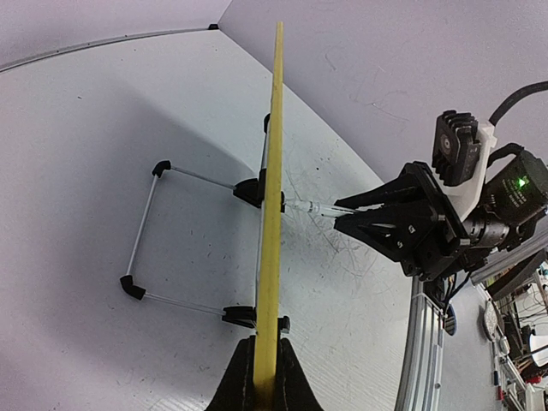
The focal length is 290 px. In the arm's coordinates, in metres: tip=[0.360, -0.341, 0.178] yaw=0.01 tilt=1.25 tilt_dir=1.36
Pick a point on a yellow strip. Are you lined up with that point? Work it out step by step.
Yellow strip: pixel (269, 274)
Going straight down, the gripper lands at: (154, 379)
Gap right in the image ≈ -0.014 m, ignoring height (the point only appears right of the landing spot because of the viewpoint)
Gap up in the image ≈ 0.016 m
Image right, in the arm's axes = (cos(yaw), sin(yaw)) = (cos(0.01), sin(0.01)) = (1.000, 0.010)
Image up, in the arm's axes = (-sin(yaw), cos(yaw)) = (-0.010, 1.000)
Move = gap right × image right + gap up × image up = -0.014 × (1.000, 0.010) + 0.016 × (-0.010, 1.000) = (-0.014, 0.016) m
Goal = tip + move = (0.360, -0.341) + (-0.014, 0.016) = (0.346, -0.325) m
Distance to move = √((-0.014)² + 0.016²) = 0.021 m
Lined up (within 0.02 m)? 0.021 ≥ 0.02, so no
